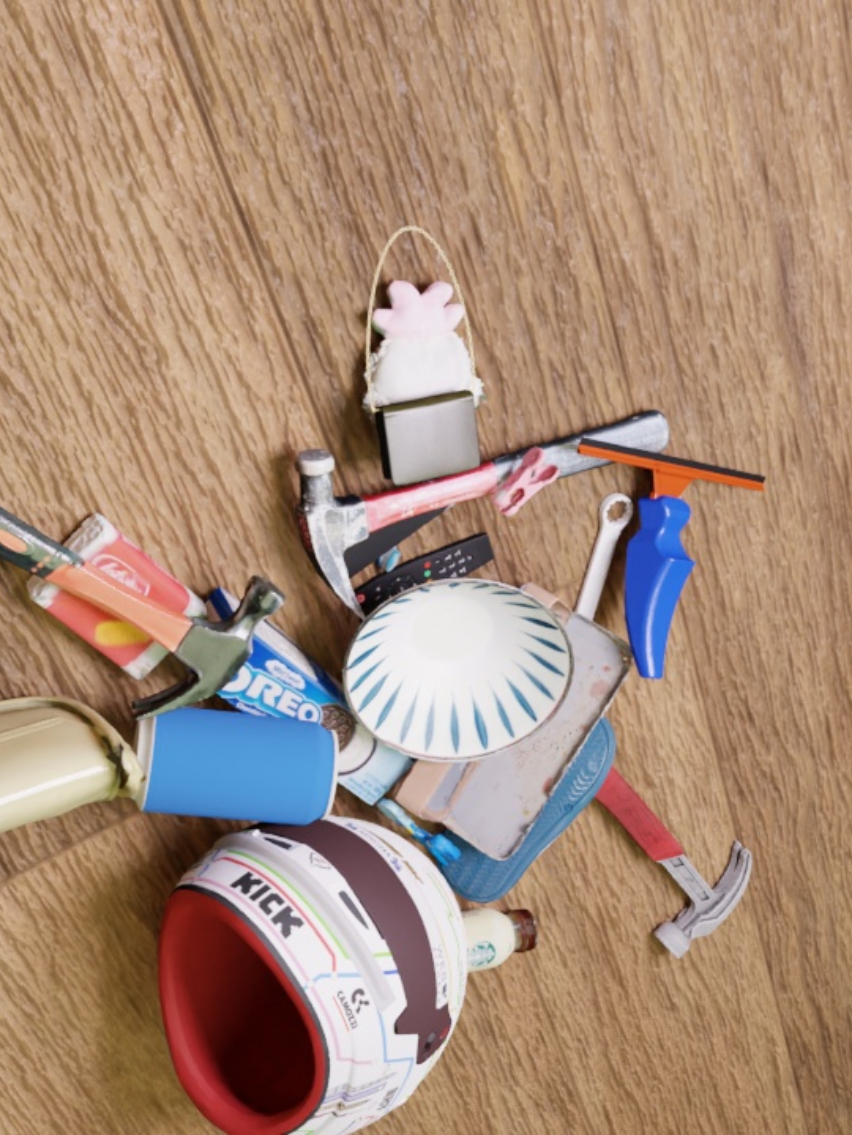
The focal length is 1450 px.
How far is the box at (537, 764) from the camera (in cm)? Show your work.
Edges: (582, 617), (450, 832)
Actual span across the line of sight ≈ 21.0 cm
Span in pixels = sqrt((582 - 450)^2 + (832 - 617)^2) = 252 px
Distance = focal length * actual span / span in pixels = 1450 * 21.0 / 252 = 120.8 cm
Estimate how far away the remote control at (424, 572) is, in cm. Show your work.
Edges: (358, 599), (491, 547)
Actual span across the line of sight ≈ 11.6 cm
Span in pixels = sqrt((491 - 358)^2 + (599 - 547)^2) = 143 px
Distance = focal length * actual span / span in pixels = 1450 * 11.6 / 143 = 117.6 cm
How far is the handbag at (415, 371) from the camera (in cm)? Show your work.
Edges: (393, 231), (445, 477)
Actual span across the line of sight ≈ 18.1 cm
Span in pixels = sqrt((445 - 393)^2 + (477 - 231)^2) = 251 px
Distance = focal length * actual span / span in pixels = 1450 * 18.1 / 251 = 104.6 cm
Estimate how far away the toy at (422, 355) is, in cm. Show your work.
Edges: (398, 279), (398, 403)
Actual span across the line of sight ≈ 9.2 cm
Span in pixels = 403 - 279 = 124 px
Distance = focal length * actual span / span in pixels = 1450 * 9.2 / 124 = 107.6 cm
